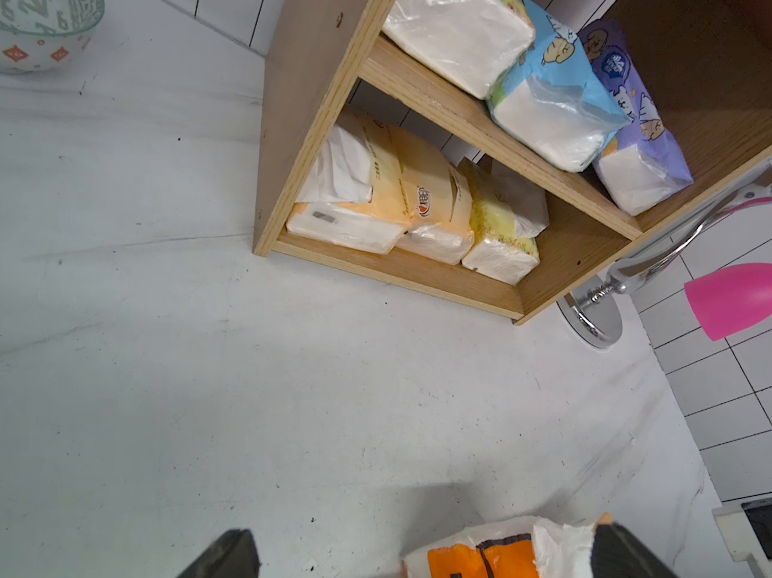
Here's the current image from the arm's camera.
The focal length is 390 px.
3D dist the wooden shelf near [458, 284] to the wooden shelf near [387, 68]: 0.24 metres
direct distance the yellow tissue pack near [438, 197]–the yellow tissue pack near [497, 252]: 0.09 metres
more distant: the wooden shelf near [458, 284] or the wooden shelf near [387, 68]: The wooden shelf near [458, 284]
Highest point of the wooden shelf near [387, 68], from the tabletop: 0.17 metres
